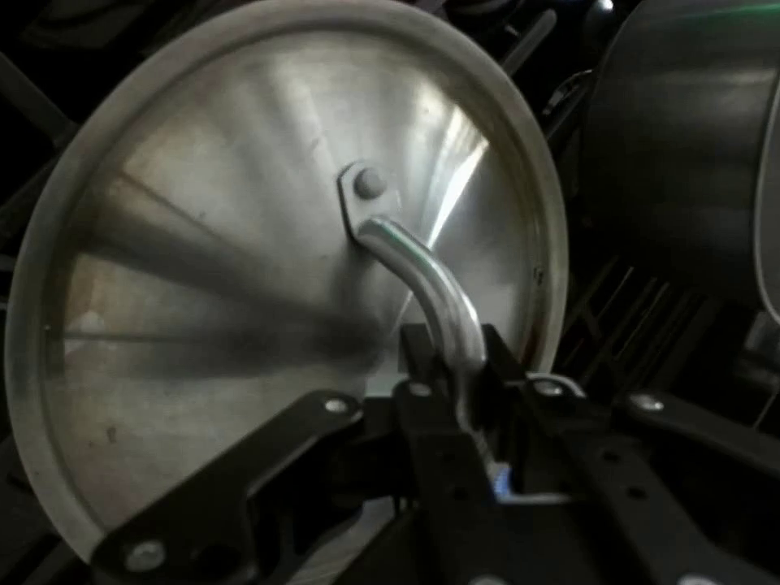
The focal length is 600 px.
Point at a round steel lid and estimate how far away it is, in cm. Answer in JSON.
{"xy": [205, 305], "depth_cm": 15.7}
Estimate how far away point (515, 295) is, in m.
0.210
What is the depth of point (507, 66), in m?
0.276
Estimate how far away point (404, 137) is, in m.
0.171
